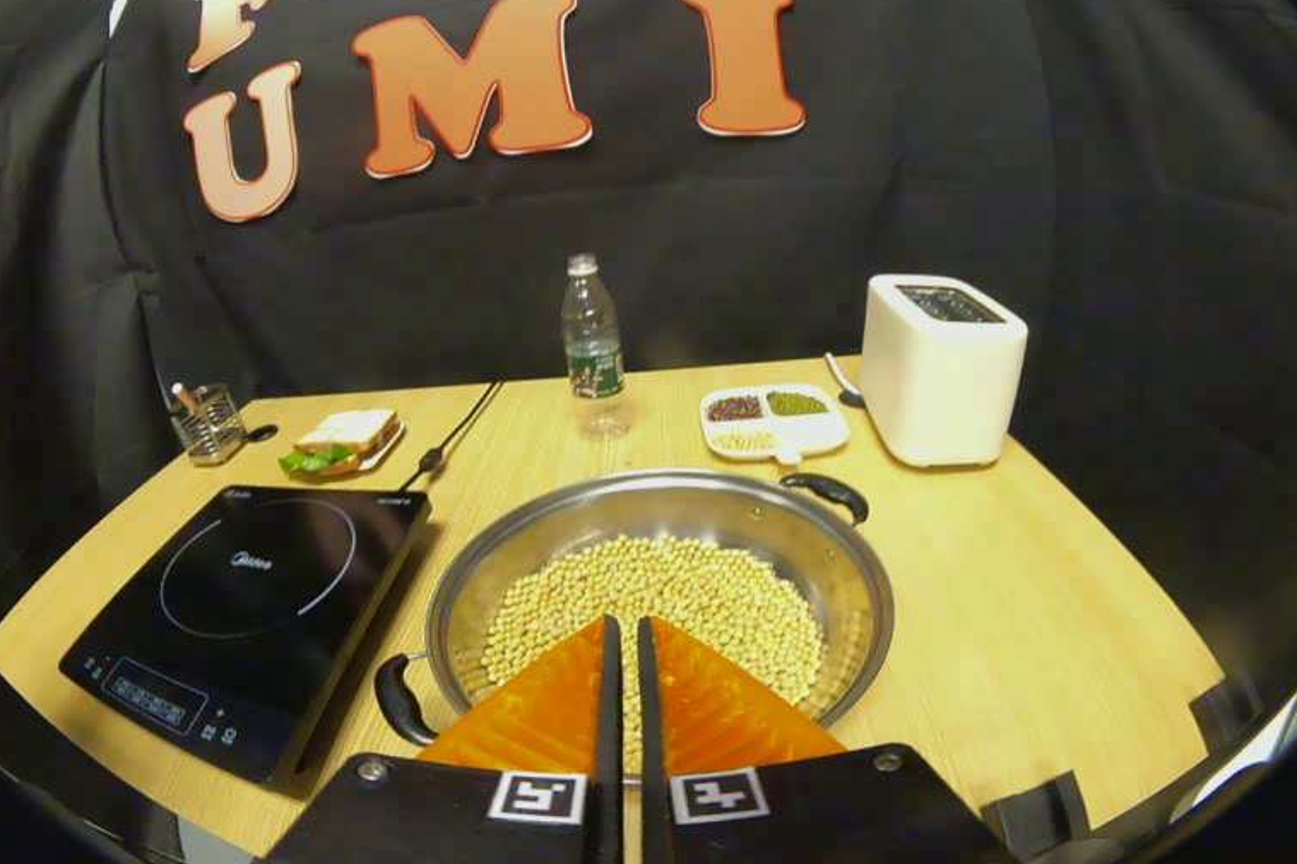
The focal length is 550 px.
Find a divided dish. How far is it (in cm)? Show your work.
Location: (774, 420)
Edges: (700, 423), (846, 423)
Size in the image = 846 − 700 = 146 px
True size ≈ 16.1 cm
Distance = focal length × true size / size in the image = 550 × 16.1 / 146 = 60.7 cm
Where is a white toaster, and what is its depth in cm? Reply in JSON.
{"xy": [943, 368], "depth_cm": 41.9}
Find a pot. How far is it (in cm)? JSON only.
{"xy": [661, 594], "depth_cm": 35.8}
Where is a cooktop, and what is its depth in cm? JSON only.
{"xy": [250, 618], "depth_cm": 30.2}
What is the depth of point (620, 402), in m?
0.62
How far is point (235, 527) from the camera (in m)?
0.41
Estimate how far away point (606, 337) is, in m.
0.59
